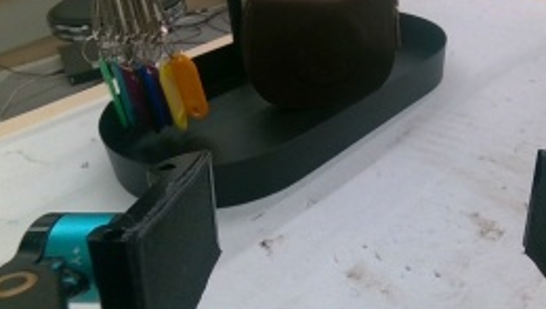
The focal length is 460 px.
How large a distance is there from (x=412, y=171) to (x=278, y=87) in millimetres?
117

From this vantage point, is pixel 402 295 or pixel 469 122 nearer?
pixel 402 295

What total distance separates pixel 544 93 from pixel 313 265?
0.802ft

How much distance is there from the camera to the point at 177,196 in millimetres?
86

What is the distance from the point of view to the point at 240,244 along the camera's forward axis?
0.242m

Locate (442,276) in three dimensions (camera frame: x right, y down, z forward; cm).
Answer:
(8.0, 5.8, 20.5)

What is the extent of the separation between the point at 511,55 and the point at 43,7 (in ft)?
5.640

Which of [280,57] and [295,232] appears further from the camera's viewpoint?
[280,57]

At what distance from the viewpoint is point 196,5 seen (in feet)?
9.083

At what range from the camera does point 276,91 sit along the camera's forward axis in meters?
0.336

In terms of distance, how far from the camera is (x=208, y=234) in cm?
9.8

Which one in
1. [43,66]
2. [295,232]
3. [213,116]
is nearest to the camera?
[295,232]

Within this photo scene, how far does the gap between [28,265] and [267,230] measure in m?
0.181

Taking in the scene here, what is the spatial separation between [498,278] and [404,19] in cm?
29.5

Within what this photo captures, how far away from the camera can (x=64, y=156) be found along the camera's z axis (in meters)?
0.343

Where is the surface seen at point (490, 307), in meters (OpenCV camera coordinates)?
(0.095, 0.067, 0.187)

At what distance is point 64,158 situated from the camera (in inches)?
13.35

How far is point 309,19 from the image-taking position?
308 mm

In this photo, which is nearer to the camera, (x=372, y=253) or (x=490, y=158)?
(x=372, y=253)

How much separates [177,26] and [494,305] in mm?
2591

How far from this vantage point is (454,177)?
264 mm

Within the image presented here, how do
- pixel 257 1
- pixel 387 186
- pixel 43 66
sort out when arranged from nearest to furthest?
pixel 387 186, pixel 257 1, pixel 43 66

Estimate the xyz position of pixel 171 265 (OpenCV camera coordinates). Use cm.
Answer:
(-1.8, 2.0, 8.2)
